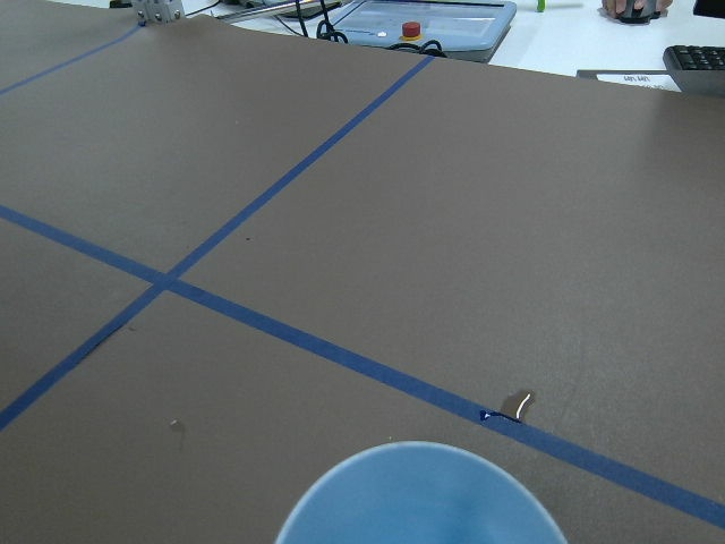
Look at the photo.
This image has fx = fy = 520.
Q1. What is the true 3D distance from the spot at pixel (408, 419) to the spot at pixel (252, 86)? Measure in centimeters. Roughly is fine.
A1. About 42 centimeters.

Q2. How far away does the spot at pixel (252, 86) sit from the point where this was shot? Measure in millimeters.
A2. About 544 millimeters from the camera.

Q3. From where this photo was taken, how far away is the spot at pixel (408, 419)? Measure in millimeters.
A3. Roughly 248 millimeters.

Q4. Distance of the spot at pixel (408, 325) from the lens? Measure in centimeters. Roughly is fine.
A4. Somewhere near 29 centimeters.

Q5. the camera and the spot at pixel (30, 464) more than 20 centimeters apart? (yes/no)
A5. Yes

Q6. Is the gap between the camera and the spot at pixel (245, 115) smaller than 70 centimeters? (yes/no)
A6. Yes

